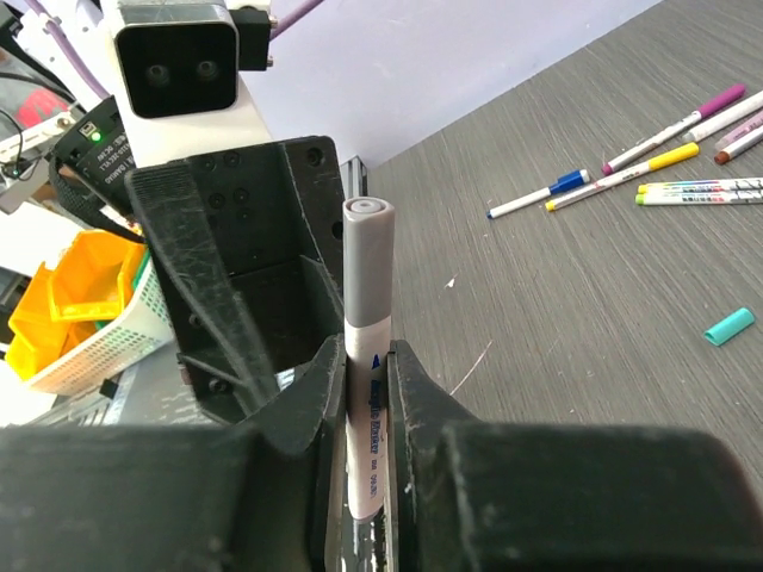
the blue cap at (574, 179) forward separation from the gripper tips along the gripper's axis = 322 mm
the blue cap at (574, 179) sideways correction = 211 mm right
